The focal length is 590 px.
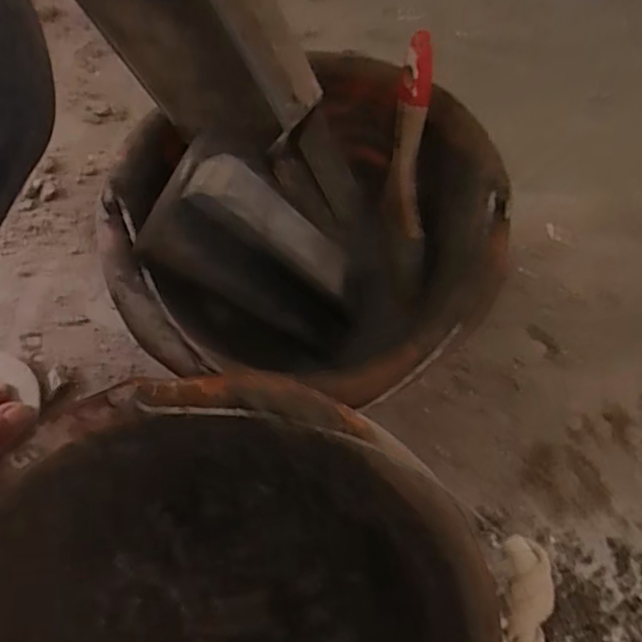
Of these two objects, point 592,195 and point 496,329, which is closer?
point 496,329

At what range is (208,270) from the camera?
1.107 ft

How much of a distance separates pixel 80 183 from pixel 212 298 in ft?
0.929

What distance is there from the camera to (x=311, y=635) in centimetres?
36.6

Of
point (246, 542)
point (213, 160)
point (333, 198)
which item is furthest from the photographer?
point (333, 198)

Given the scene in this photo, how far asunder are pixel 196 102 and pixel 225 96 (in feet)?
0.058

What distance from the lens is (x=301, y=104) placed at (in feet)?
1.127

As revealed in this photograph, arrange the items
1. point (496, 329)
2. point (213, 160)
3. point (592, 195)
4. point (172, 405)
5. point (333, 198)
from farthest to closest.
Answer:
point (592, 195)
point (496, 329)
point (333, 198)
point (213, 160)
point (172, 405)

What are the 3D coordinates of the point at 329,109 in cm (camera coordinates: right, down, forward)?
(0.6, -15.0, 41.8)

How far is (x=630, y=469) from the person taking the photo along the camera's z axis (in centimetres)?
45.8

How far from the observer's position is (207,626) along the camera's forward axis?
0.366 meters

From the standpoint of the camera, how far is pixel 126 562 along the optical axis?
0.362 meters

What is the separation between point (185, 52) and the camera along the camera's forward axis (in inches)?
12.96

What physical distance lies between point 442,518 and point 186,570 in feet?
0.625

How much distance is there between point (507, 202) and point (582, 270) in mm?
215

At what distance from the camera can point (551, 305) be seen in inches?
20.27

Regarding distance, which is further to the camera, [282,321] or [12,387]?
[12,387]

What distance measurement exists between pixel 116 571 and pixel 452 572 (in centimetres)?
21.6

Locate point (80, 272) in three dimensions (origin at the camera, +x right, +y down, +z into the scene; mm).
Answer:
(-213, -43, 520)

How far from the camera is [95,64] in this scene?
642 millimetres

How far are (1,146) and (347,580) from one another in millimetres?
302

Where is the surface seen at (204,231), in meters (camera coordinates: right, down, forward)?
(-0.064, -0.049, 0.320)

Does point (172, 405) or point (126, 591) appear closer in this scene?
point (172, 405)
